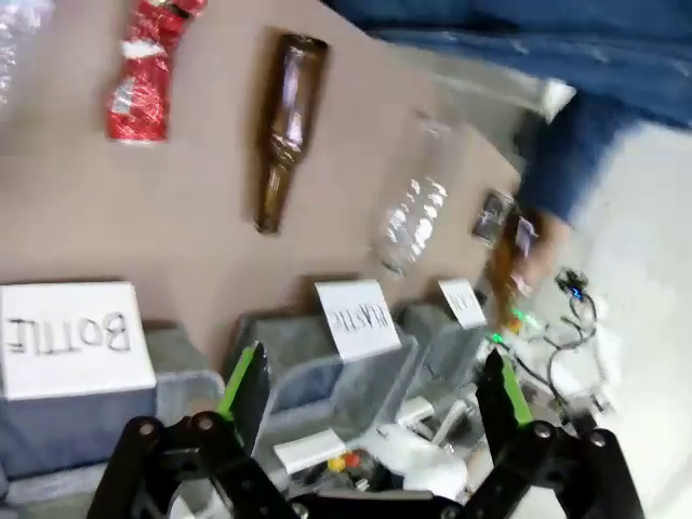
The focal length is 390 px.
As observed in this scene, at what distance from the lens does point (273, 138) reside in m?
0.350

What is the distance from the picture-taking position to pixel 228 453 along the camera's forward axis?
0.084 metres

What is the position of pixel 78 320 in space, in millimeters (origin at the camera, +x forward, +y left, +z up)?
(277, 227, -47)

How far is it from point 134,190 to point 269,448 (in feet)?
1.410

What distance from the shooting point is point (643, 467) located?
2.355 m

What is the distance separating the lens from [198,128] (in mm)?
327

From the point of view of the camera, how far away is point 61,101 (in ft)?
0.746

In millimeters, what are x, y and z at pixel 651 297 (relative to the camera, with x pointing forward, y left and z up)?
(2504, -2490, -265)

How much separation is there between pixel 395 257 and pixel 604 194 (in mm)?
3053

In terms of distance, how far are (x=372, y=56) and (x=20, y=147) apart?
0.390m

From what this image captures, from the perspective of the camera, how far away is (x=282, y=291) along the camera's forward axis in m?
0.495

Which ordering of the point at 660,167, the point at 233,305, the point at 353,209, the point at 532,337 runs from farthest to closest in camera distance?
the point at 660,167, the point at 532,337, the point at 353,209, the point at 233,305

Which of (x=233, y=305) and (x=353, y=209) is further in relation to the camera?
(x=353, y=209)

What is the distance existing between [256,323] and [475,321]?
49.2cm

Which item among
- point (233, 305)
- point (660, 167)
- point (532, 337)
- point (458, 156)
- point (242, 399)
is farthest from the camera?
point (660, 167)

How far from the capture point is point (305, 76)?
0.326m

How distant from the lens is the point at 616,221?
8.886 ft

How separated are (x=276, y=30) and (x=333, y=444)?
0.599m

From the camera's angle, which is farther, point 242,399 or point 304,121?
point 304,121

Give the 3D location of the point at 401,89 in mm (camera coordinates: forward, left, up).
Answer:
(491, -76, 238)

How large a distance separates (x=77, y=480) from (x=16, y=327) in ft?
0.801

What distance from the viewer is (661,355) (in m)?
2.411

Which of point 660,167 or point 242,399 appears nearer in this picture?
point 242,399
